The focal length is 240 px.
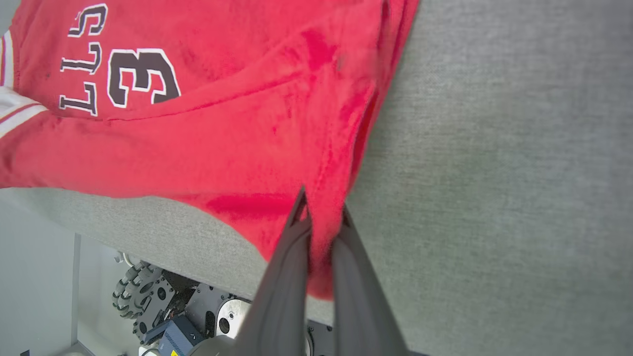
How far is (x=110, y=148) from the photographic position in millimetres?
176

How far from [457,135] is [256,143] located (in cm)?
10.1

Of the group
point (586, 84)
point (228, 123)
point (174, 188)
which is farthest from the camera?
point (174, 188)

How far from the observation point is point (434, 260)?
4.70 inches

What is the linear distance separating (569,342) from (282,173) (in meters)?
0.153

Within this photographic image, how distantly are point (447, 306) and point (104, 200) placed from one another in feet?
0.935

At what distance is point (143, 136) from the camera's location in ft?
0.546

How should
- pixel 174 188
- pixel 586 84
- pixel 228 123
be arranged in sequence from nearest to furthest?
1. pixel 586 84
2. pixel 228 123
3. pixel 174 188

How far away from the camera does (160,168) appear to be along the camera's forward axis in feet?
0.534

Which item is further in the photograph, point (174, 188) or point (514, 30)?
point (174, 188)

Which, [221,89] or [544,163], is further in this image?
[221,89]

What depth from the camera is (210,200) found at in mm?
159

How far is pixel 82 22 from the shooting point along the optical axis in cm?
19.6

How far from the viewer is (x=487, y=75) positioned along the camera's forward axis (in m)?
0.104

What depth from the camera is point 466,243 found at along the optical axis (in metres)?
0.113

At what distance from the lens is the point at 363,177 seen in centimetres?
12.7

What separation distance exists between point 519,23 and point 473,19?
0.73 inches

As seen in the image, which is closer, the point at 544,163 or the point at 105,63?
the point at 544,163

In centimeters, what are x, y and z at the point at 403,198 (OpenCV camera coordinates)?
(4.3, 1.1, 12.1)

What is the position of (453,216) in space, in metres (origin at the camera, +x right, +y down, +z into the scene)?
(0.065, 0.020, 0.114)

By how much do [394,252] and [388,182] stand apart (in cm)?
3.7

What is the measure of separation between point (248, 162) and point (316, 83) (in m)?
0.057

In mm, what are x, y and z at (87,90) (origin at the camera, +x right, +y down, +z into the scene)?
(-194, -71, 198)
